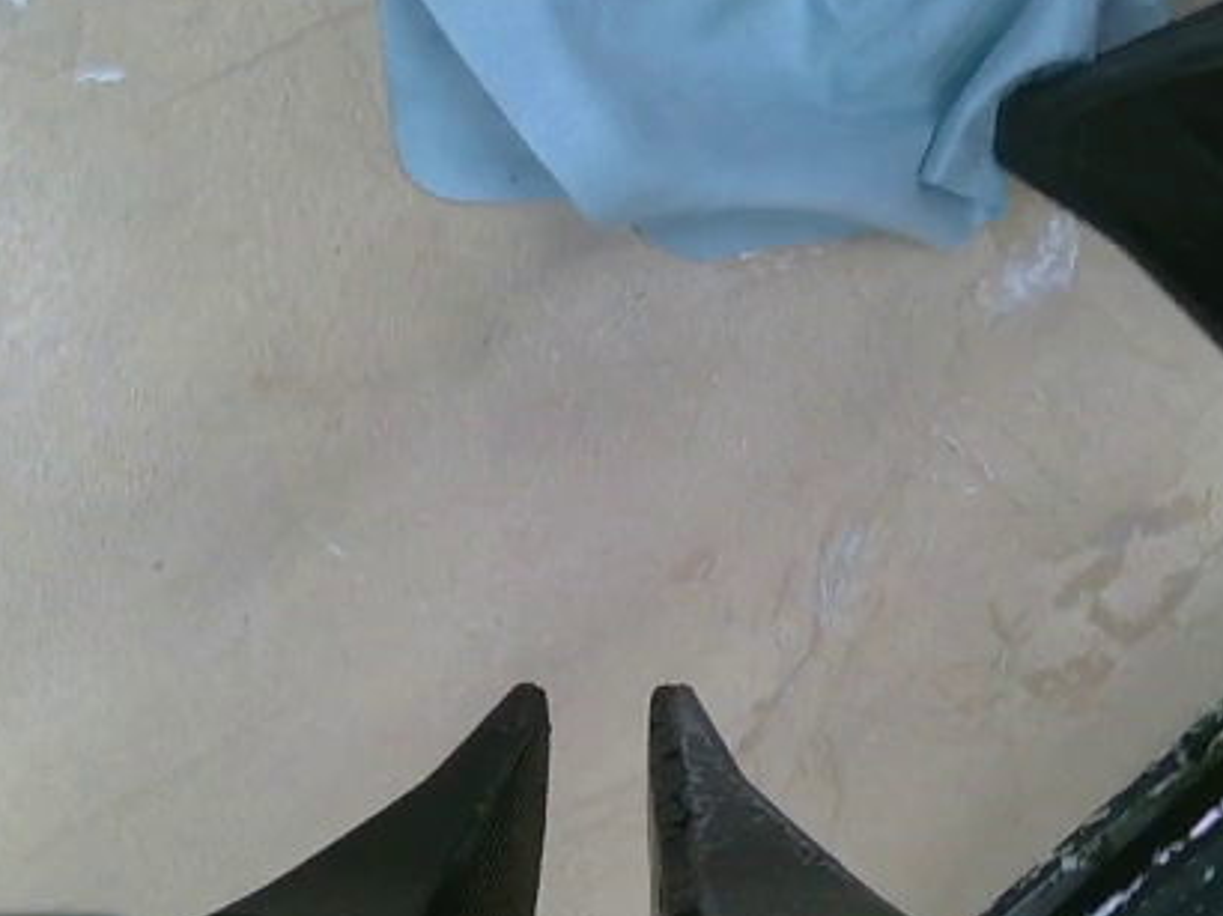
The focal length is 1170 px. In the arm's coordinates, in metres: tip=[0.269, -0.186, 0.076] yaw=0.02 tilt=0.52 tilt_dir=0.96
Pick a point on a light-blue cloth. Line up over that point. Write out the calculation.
Light-blue cloth: pixel (741, 61)
Going straight down, the gripper lands at: (498, 518)
Gap right in the picture ≈ 0.038 m
Gap up in the picture ≈ 0.074 m
Picture right, in the arm's axes = (cos(yaw), sin(yaw)) = (cos(0.02), sin(0.02)) = (1.000, 0.020)
Picture up, in the arm's axes = (-sin(yaw), cos(yaw)) = (-0.020, 1.000)
Move = gap right * picture right + gap up * picture up = 0.038 * (1.000, 0.020) + 0.074 * (-0.020, 1.000) = (0.037, 0.075) m
Target = tip + move = (0.269, -0.186) + (0.037, 0.075) = (0.306, -0.111) m
Distance to move = sqrt(0.037^2 + 0.075^2) = 0.084 m
Lined up before moving (within 0.02 m)? 0.084 >= 0.02, so no
